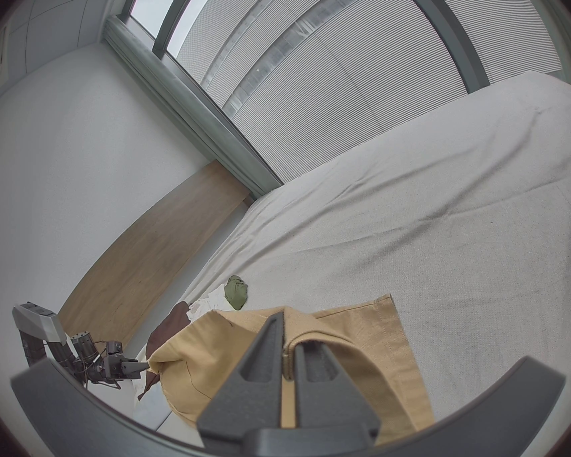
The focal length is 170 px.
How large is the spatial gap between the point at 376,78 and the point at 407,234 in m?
0.88

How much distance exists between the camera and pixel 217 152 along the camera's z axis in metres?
1.17

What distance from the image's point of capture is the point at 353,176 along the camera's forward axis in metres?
0.55

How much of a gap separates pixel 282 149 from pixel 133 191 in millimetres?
1022

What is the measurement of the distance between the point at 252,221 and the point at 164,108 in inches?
46.58

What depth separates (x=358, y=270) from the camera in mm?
274

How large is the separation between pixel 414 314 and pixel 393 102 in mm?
976

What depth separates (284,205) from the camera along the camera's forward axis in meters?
0.80

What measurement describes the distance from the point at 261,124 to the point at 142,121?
3.051 ft

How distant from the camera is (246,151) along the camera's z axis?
1129mm

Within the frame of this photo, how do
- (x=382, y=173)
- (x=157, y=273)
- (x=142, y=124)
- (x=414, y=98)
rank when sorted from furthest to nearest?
(x=142, y=124), (x=157, y=273), (x=414, y=98), (x=382, y=173)

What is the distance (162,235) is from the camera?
882mm

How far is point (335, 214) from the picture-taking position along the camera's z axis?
450 mm

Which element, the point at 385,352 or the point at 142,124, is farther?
the point at 142,124

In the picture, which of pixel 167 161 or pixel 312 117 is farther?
pixel 167 161

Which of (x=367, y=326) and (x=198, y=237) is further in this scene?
(x=198, y=237)

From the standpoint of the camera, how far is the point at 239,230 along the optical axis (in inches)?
39.87

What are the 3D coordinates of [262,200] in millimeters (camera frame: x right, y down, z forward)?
(-169, -199, 1231)

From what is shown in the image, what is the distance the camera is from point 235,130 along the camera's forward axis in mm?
1135

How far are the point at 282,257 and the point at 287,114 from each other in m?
0.91

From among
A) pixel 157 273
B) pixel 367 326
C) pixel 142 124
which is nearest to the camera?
pixel 367 326

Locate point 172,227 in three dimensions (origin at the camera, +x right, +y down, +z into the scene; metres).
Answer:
(-0.680, -0.004, 0.932)

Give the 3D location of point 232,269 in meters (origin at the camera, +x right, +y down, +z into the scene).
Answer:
(-0.203, 0.157, 0.643)
